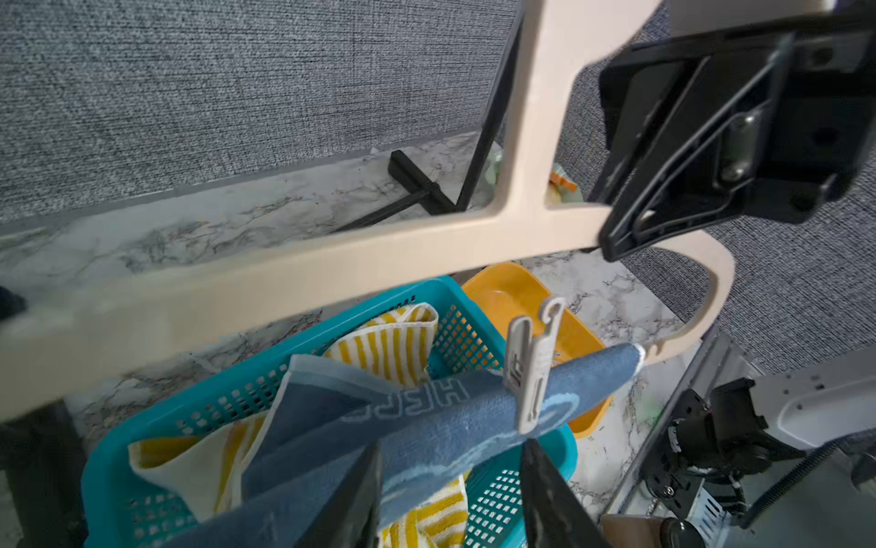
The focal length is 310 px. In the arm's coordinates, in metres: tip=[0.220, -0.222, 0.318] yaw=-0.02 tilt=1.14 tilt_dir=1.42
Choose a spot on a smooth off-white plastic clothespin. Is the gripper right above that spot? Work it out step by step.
Smooth off-white plastic clothespin: pixel (529, 375)
Going straight down, the gripper lands at: (422, 470)
Error right in the image ≈ 0.041 m
Error up in the image ≈ 0.033 m
Image right, in the arm's axes = (cos(yaw), sin(yaw)) = (cos(-0.02), sin(-0.02)) = (1.000, -0.020)
Image up, in the arm's axes = (-sin(yaw), cos(yaw)) = (0.020, 1.000)
Move = error right × image right + error up × image up = 0.041 × (1.000, -0.020) + 0.033 × (0.020, 1.000) = (0.042, 0.032) m
New position = tip + move = (0.220, -0.222) + (0.042, 0.032) = (0.262, -0.190) m
Length of the move = √(0.042² + 0.032²) = 0.053 m
Lined up (within 0.02 m)? 0.053 ≥ 0.02, so no
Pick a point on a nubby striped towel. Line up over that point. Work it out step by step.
Nubby striped towel: pixel (379, 342)
Going straight down, the gripper lands at: (422, 470)
Error right in the image ≈ -0.017 m
Error up in the image ≈ 0.135 m
Image right, in the arm's axes = (cos(yaw), sin(yaw)) = (cos(-0.02), sin(-0.02)) = (1.000, -0.020)
Image up, in the arm's axes = (-sin(yaw), cos(yaw)) = (0.020, 1.000)
Move = error right × image right + error up × image up = -0.017 × (1.000, -0.020) + 0.135 × (0.020, 1.000) = (-0.014, 0.135) m
New position = tip + move = (0.220, -0.222) + (-0.014, 0.135) = (0.206, -0.087) m
Length of the move = √((-0.014)² + 0.135²) = 0.136 m
Lined up already (within 0.02 m)? 0.136 ≥ 0.02, so no
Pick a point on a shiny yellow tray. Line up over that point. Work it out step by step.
Shiny yellow tray: pixel (503, 295)
Going straight down, the gripper lands at: (422, 470)
Error right in the image ≈ 0.182 m
Error up in the image ≈ 0.283 m
Image right, in the arm's axes = (cos(yaw), sin(yaw)) = (cos(-0.02), sin(-0.02)) = (1.000, -0.020)
Image up, in the arm's axes = (-sin(yaw), cos(yaw)) = (0.020, 1.000)
Move = error right × image right + error up × image up = 0.182 × (1.000, -0.020) + 0.283 × (0.020, 1.000) = (0.188, 0.279) m
New position = tip + move = (0.220, -0.222) + (0.188, 0.279) = (0.408, 0.057) m
Length of the move = √(0.188² + 0.279²) = 0.336 m
Lined up already (within 0.02 m)? 0.336 ≥ 0.02, so no
